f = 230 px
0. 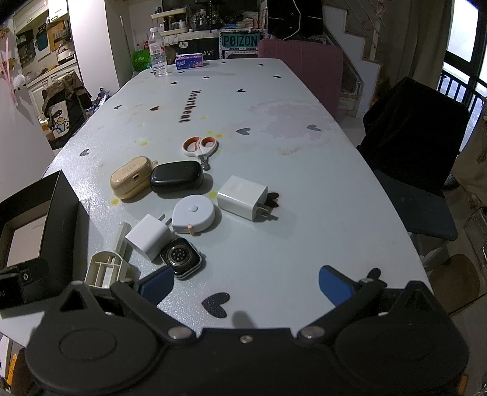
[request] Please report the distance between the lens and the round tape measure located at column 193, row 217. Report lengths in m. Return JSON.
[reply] {"answer_m": 0.267}
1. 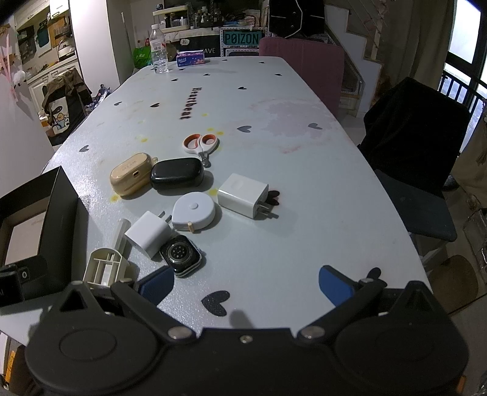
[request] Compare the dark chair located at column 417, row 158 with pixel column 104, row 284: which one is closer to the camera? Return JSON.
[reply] {"answer": "pixel column 104, row 284"}
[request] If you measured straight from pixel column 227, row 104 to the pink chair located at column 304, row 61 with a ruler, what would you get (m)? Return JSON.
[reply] {"answer_m": 1.416}
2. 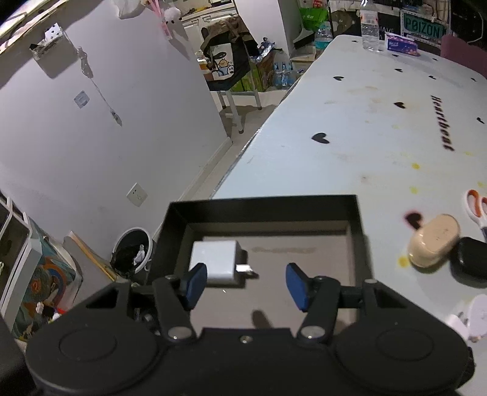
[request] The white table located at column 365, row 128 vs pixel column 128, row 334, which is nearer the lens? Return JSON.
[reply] {"answer": "pixel column 128, row 334"}
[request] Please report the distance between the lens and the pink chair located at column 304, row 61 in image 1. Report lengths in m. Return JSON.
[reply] {"answer_m": 1.468}
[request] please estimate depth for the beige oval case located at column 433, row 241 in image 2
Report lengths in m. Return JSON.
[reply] {"answer_m": 0.173}
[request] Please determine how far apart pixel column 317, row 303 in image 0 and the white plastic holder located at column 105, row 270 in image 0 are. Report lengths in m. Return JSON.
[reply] {"answer_m": 0.240}
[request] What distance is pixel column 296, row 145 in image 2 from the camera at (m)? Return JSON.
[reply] {"answer_m": 0.346}
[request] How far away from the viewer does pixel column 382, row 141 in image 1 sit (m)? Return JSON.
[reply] {"answer_m": 0.809}
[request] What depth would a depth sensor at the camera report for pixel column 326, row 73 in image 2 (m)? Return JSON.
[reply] {"answer_m": 0.479}
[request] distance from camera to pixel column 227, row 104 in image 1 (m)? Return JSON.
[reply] {"answer_m": 0.512}
